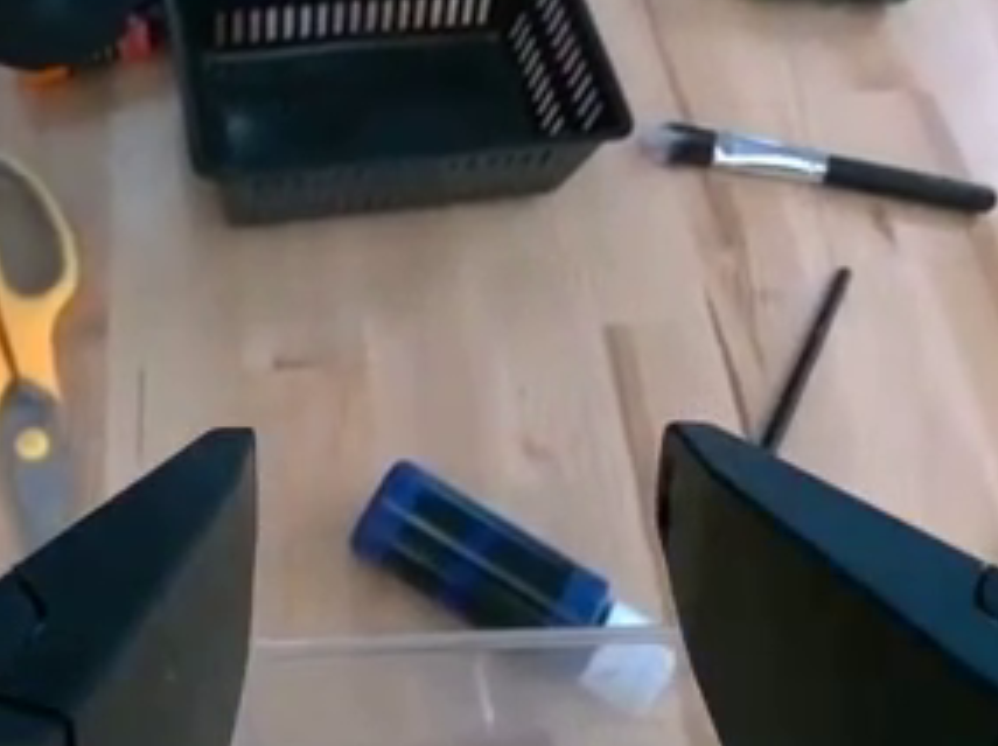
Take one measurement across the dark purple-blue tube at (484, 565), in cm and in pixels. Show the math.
Real size ≈ 7.4 cm
Opposite edges: (369, 499), (587, 625)
Size in pixels = √((587 - 369)² + (625 - 499)²) = 252 px
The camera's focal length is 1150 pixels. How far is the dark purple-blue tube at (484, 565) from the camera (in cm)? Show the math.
Distance = focal length × real size / size in pixels = 1150 × 7.4 / 252 = 33.8 cm
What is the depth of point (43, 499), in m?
0.362
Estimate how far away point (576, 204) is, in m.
0.446
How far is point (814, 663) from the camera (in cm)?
8.3
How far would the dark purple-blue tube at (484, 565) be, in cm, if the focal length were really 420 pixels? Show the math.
Distance = focal length × real size / size in pixels = 420 × 7.4 / 252 = 12.3 cm
